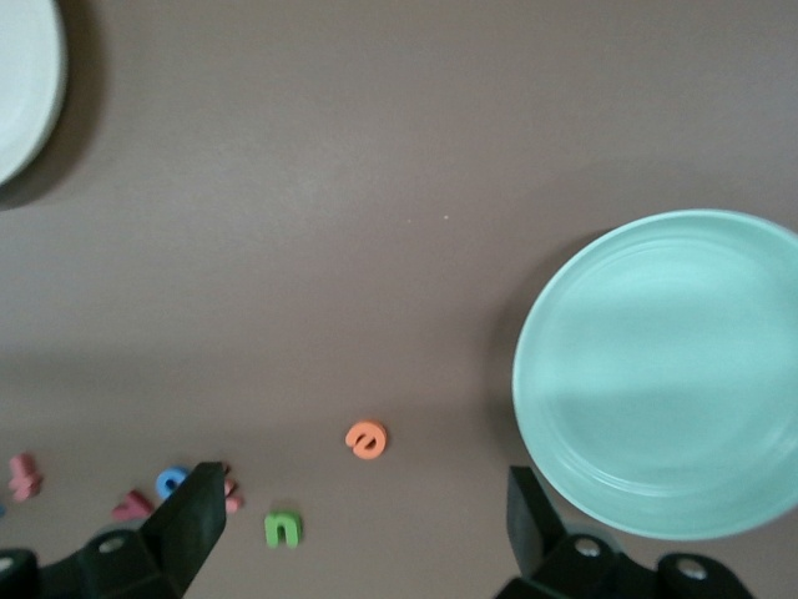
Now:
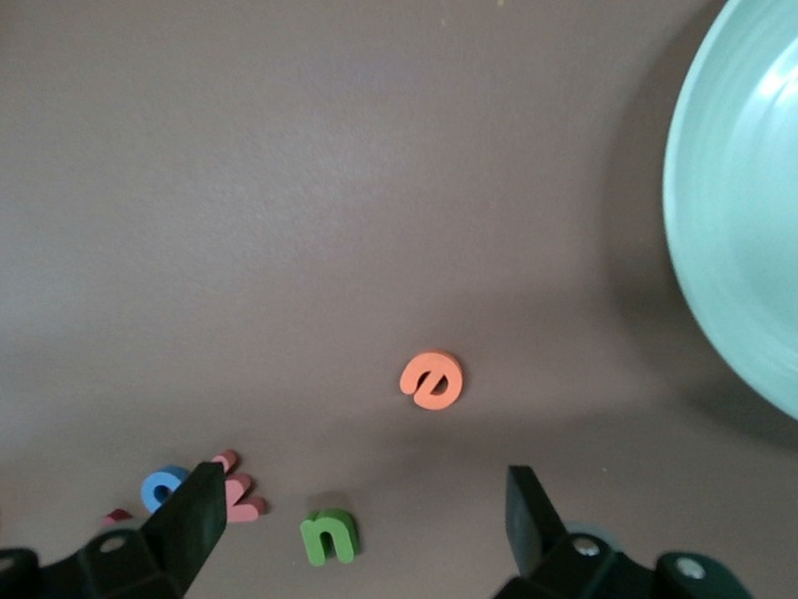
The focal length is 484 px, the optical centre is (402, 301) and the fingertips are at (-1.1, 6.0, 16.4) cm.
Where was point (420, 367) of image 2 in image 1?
[360, 430]
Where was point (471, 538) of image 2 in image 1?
[377, 542]
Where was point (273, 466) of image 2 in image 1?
[251, 475]
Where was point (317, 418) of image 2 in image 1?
[286, 449]
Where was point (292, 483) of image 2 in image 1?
[263, 489]
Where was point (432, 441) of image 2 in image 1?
[360, 478]
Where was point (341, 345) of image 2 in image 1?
[310, 405]
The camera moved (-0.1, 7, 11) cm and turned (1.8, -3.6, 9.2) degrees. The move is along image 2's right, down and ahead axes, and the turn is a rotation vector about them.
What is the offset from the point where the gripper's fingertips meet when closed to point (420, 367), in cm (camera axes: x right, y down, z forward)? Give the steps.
Match in image 1: (360, 430)
Lens distortion: small
Corrected for the turn = (360, 430) rotated by (-1.8, 3.6, -9.2) degrees = (413, 449)
Disparity in y = 449 - 367 = 82 px
Pixels from centre = 449 - 301 = 148 px
Depth = (focal length · move down - pixels from centre · move ahead) / disparity = (484 · 7 - 148 · 11) / 82 = (3388 - 1628) / 82 = 1760 / 82 = 21.5 cm
Right of the camera = (x - centre x) · depth / focal length = (420 - 402) · 21.5 / 484 = 0.8 cm
Down from the camera = (y - centre y) · depth / focal length = (367 - 301) · 21.5 / 484 = 2.9 cm
From the fingertips = (right, down, depth) - fingertips = (0.8, 2.9, 21.5) - (-1.1, 6.0, 16.4) = (1.9, -3.1, 5.1) cm
Would the fingertips close on that exact spot? no
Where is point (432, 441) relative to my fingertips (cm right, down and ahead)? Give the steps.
Match in image 1: (360, 478)
Lens distortion: small
Corrected for the turn = (360, 478) rotated by (-1.8, 3.6, -9.2) degrees = (420, 497)
Disparity in y = 497 - 441 = 56 px
Pixels from centre = 497 - 301 = 196 px
Depth = (focal length · move down - pixels from centre · move ahead) / disparity = (484 · 7 - 196 · 11) / 56 = (3388 - 2156) / 56 = 1232 / 56 = 22.0 cm
Right of the camera = (x - centre x) · depth / focal length = (432 - 402) · 22.0 / 484 = 1.4 cm
Down from the camera = (y - centre y) · depth / focal length = (441 - 301) · 22.0 / 484 = 6.4 cm
From the fingertips = (right, down, depth) - fingertips = (1.4, 6.4, 22.0) - (-1.1, 6.0, 16.4) = (2.5, 0.4, 5.6) cm
Would the fingertips close on that exact spot? no
